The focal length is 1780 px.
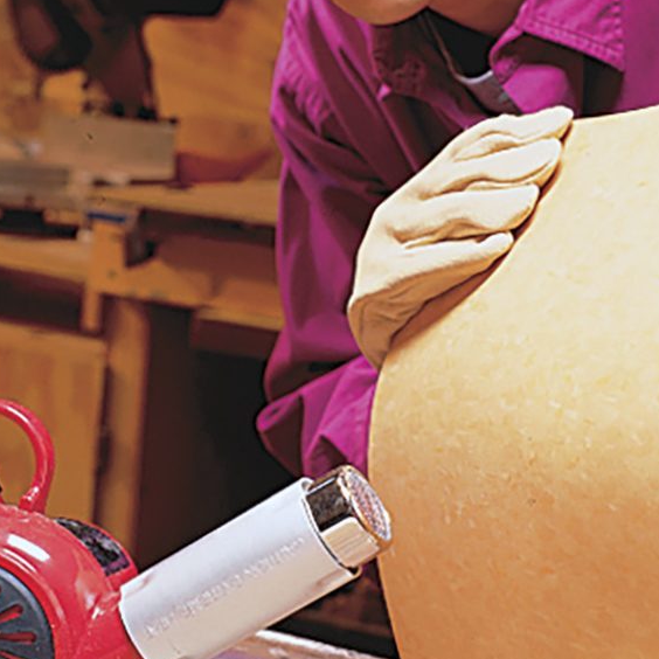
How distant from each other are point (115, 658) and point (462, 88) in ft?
1.58

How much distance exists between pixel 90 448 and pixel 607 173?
62.4 inches

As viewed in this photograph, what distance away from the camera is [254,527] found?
843 millimetres

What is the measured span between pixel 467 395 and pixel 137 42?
2259mm

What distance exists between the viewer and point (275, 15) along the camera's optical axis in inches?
117

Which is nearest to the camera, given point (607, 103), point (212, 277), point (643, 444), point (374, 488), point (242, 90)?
point (643, 444)

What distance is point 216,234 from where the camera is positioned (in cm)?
226

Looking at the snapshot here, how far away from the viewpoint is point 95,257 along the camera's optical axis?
232 centimetres

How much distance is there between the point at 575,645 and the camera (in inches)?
32.6

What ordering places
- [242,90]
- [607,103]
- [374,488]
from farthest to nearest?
[242,90] → [607,103] → [374,488]

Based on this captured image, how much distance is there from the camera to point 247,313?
2248mm

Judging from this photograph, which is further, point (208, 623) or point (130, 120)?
point (130, 120)

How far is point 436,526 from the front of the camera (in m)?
0.89

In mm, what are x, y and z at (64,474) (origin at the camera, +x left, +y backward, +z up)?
(354, -2395, -194)

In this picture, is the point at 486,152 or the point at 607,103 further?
the point at 607,103

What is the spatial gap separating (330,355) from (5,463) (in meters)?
1.18

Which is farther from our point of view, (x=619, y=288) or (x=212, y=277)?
(x=212, y=277)

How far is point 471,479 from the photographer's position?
86cm

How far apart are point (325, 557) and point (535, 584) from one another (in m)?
0.10

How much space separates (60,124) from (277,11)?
48cm

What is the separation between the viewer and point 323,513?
2.71ft

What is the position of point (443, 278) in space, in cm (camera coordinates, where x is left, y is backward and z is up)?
(-6, -90, 3)

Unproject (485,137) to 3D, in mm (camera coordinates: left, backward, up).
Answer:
(-81, -925, 100)
